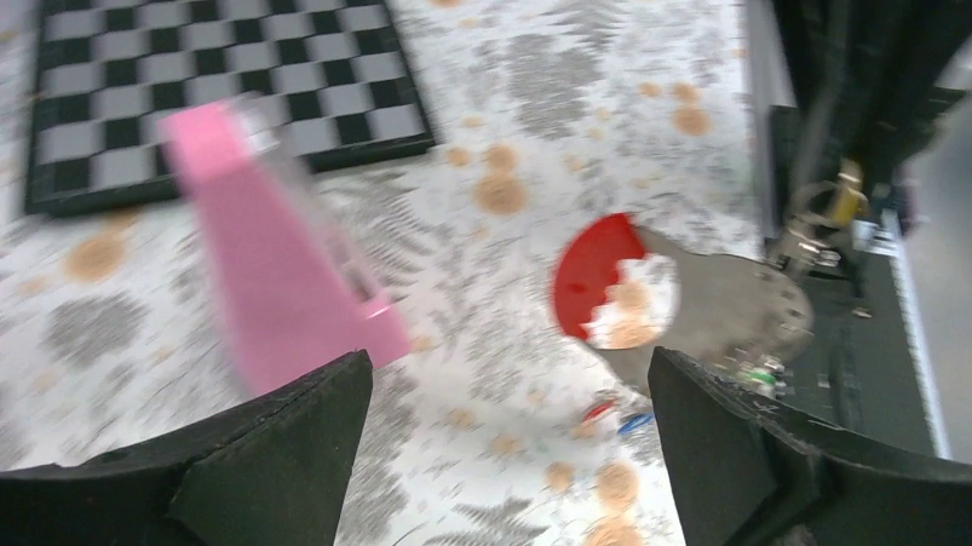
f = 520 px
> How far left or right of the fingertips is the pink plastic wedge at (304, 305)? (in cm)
left: 11.1 cm
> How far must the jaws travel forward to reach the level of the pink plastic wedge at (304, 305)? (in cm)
9.4 cm
